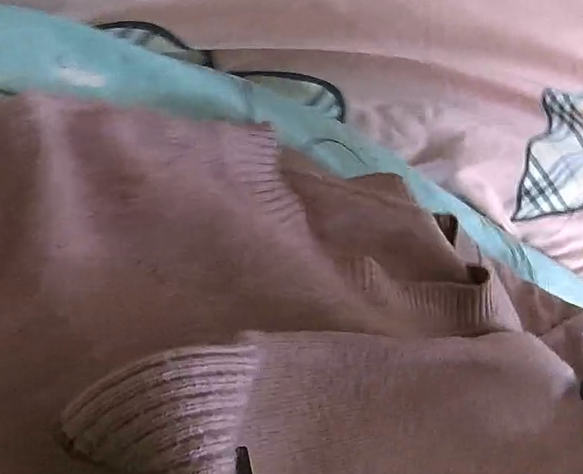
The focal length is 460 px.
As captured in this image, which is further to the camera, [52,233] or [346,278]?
[346,278]

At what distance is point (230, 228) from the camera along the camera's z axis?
190mm

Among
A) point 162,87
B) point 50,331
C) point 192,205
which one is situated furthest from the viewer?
point 162,87

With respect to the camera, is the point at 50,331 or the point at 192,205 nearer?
the point at 50,331

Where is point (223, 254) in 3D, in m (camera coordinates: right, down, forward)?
(-0.027, 0.007, 0.183)

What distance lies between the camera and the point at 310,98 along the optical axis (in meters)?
0.311

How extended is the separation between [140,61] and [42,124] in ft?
0.351

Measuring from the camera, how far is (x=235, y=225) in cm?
19.3

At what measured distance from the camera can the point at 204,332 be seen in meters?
0.162

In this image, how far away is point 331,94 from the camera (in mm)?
307

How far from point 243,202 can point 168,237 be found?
0.044 m

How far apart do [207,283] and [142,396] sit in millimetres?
78

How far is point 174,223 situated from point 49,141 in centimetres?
5.8

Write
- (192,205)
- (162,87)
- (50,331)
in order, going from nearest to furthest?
(50,331) < (192,205) < (162,87)

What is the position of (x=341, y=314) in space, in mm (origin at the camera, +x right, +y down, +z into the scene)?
(21, 33, 196)

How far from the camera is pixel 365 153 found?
1.009 feet

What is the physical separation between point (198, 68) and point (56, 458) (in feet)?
0.790

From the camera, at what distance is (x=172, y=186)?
0.185 metres

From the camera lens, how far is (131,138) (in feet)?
0.600

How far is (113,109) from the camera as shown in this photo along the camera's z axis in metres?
0.188

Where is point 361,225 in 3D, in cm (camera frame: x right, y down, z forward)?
(3.7, -0.7, 24.8)

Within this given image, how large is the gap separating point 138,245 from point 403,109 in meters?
0.222
